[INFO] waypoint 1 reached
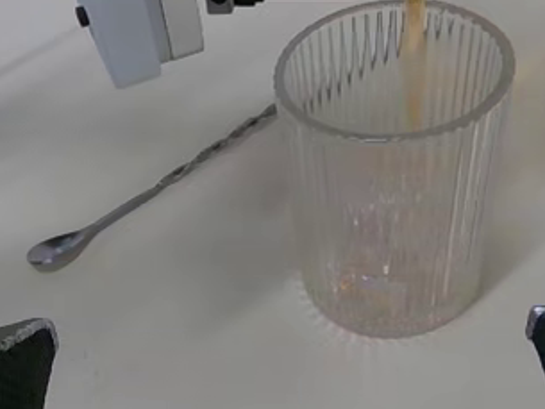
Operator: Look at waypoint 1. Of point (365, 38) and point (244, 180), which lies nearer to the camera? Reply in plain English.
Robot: It looks like point (365, 38) is nearer.
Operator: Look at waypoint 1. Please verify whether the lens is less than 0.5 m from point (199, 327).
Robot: Yes
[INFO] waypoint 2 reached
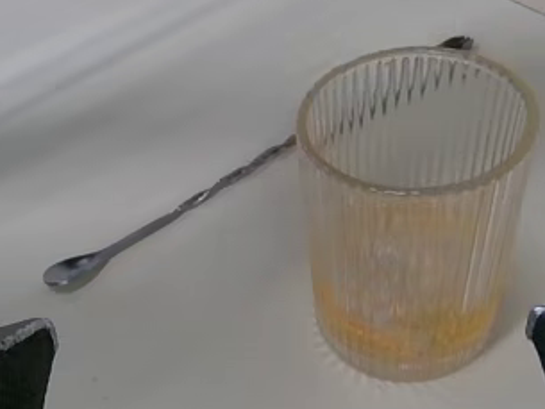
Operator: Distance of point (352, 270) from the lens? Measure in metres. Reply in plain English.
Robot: Close to 0.225 m.
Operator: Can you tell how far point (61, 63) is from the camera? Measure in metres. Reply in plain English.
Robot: It's about 0.427 m away.
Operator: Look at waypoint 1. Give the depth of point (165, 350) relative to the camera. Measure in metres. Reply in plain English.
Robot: Somewhere near 0.262 m.
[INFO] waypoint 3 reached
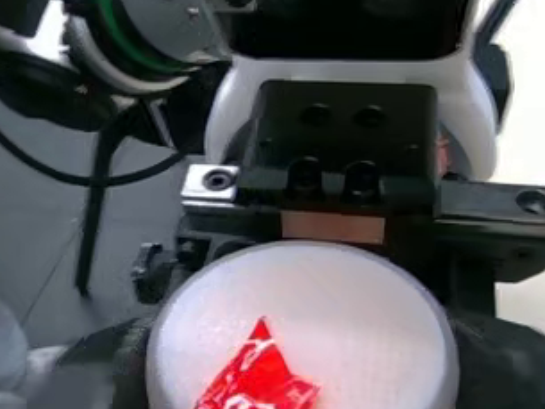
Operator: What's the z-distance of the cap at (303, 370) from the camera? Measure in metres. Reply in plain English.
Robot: About 0.081 m.
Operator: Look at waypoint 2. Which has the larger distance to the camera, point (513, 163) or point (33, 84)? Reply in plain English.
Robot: Point (33, 84) sits farther back.
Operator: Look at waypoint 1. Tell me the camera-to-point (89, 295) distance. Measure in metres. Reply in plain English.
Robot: 0.285 m.
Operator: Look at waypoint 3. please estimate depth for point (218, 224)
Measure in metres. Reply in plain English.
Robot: The camera is 0.128 m from point (218, 224).
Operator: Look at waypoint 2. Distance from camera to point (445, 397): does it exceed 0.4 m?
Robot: No
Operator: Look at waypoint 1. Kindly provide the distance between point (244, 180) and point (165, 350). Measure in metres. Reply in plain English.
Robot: 0.093 m
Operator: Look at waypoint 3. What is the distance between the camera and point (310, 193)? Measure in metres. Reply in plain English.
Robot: I'd estimate 0.122 m.
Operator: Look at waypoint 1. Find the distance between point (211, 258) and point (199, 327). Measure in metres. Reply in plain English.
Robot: Somewhere around 0.035 m.
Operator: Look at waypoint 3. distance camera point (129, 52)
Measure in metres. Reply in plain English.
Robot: It's 0.300 m away.
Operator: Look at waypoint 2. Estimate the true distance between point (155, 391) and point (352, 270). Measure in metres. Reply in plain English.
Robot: Roughly 0.092 m.
